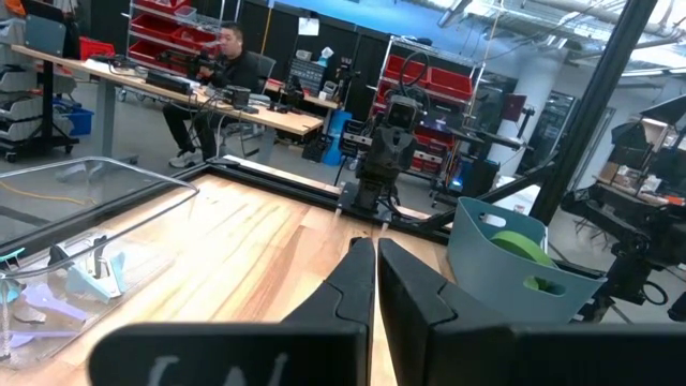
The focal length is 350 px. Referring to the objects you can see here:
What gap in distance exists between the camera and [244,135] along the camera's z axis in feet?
11.05

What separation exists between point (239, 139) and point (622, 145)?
179.50 inches

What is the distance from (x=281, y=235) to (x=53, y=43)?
7.937 ft

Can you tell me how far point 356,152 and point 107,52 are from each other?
8.480ft

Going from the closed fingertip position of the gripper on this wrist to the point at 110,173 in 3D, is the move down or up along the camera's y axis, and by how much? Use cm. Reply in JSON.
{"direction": "up", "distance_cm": 5.0}

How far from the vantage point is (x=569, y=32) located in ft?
14.46

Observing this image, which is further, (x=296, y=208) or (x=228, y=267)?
(x=296, y=208)

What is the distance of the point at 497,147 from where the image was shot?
12.298 feet

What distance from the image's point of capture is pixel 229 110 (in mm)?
2025

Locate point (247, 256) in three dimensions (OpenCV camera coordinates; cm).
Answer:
(-14.6, 9.0, 51.3)

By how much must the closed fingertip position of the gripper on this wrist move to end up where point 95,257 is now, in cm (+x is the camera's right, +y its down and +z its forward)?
(-27.5, 4.6, 25.5)

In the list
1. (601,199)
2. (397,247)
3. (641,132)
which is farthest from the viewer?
(641,132)

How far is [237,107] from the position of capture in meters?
2.13

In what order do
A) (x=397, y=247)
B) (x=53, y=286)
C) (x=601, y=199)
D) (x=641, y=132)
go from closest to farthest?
(x=397, y=247) < (x=53, y=286) < (x=601, y=199) < (x=641, y=132)

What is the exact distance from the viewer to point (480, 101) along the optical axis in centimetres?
446.6

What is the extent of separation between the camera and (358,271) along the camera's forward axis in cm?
8.0

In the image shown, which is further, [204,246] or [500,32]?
[500,32]

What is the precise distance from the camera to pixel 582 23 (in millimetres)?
4355

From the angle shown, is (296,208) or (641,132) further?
(641,132)

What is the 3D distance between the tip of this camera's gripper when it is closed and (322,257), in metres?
0.47

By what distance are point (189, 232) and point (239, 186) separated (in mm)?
250

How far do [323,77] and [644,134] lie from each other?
4041 millimetres

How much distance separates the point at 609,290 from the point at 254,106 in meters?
2.09

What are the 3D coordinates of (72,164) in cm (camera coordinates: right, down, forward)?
(-32.6, -3.8, 40.9)

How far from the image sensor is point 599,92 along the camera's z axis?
0.65m

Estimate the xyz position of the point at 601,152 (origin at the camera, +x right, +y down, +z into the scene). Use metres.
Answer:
(3.382, -0.573, 4.538)

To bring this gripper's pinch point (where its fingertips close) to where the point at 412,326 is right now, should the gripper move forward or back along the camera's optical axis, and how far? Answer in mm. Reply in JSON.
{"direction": "back", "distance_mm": 39}
